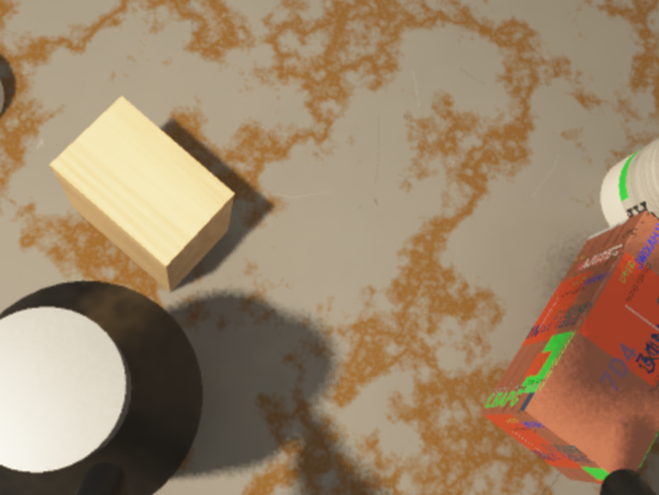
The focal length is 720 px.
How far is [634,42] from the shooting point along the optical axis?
37.4 cm

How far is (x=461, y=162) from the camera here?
34.0 cm

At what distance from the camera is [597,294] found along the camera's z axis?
28.7cm

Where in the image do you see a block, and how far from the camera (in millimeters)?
(144,194), 255 millimeters

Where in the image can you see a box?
(611, 350)

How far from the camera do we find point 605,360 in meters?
0.28

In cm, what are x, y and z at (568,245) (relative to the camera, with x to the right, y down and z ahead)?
(11.1, -0.1, 34.0)

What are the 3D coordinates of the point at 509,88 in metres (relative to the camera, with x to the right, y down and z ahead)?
(0.087, -0.077, 0.354)

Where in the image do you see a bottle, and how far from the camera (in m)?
(77, 395), 0.130 m

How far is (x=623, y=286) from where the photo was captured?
11.40 inches

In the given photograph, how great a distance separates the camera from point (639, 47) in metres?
0.37

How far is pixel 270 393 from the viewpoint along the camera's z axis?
0.978 feet

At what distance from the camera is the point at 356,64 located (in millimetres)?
342
